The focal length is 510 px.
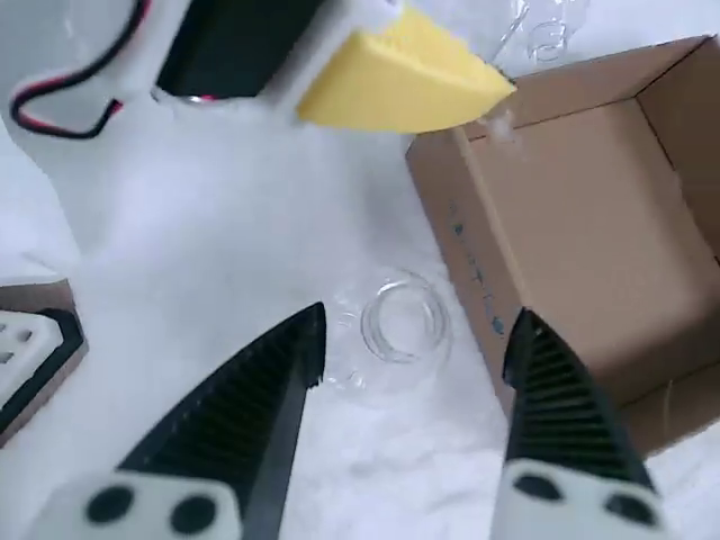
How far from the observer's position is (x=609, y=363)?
0.250 meters

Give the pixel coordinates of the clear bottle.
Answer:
(405, 326)

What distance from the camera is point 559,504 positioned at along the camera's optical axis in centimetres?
7.4

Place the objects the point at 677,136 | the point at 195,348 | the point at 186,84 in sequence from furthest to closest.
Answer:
the point at 677,136, the point at 195,348, the point at 186,84

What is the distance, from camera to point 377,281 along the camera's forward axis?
0.245 meters

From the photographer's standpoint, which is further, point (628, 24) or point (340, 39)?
point (628, 24)

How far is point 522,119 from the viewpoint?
274 mm

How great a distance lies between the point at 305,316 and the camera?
0.426 ft

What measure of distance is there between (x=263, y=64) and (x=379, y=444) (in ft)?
0.562

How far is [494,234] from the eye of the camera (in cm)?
19.5

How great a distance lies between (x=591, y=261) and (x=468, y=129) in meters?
0.094

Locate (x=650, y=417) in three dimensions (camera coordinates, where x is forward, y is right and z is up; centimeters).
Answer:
(22.2, 12.2, -6.4)

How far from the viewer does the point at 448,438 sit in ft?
0.753

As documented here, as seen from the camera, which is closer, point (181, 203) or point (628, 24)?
point (181, 203)

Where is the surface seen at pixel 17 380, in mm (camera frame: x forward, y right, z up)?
(198, -138, -43)

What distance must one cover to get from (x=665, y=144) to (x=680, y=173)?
18 mm

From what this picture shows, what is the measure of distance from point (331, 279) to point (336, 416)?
0.206 feet

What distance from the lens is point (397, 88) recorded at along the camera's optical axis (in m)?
0.115
